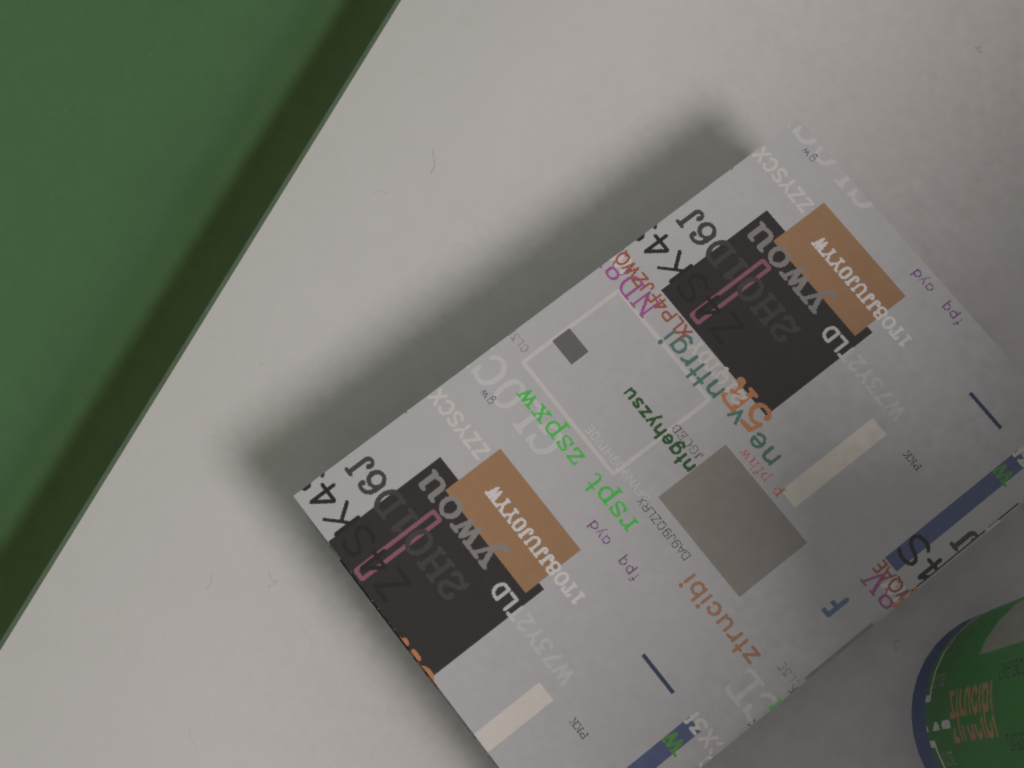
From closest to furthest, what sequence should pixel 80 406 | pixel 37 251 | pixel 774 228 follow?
pixel 37 251 → pixel 774 228 → pixel 80 406

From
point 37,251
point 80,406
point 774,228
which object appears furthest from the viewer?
point 80,406

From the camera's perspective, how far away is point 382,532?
427 millimetres

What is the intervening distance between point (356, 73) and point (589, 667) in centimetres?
19.3

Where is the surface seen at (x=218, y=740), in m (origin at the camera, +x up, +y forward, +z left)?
(-0.096, 0.446, 0.079)

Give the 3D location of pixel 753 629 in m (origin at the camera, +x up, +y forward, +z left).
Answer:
(-0.063, 0.422, -0.062)

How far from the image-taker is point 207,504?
0.462 metres

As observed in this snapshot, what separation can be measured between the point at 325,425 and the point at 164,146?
3.50 inches

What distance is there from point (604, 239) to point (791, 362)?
0.243 ft

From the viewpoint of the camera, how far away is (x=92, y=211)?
0.426 m

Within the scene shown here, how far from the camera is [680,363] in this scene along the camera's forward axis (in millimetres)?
439

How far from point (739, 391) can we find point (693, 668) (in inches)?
2.90

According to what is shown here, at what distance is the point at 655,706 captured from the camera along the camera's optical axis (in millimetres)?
416

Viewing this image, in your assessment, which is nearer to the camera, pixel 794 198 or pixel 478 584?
pixel 478 584

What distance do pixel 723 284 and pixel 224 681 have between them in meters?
0.173

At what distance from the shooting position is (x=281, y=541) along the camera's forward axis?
1.509 feet

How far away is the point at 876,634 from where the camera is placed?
17.94 inches

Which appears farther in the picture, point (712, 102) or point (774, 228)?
point (712, 102)

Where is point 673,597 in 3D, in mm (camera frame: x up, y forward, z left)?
(-55, 423, -41)

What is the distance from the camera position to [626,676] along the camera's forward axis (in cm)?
41.8

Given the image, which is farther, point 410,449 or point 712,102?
point 712,102

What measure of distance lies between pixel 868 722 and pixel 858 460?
74 mm

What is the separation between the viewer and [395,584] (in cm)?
42.3
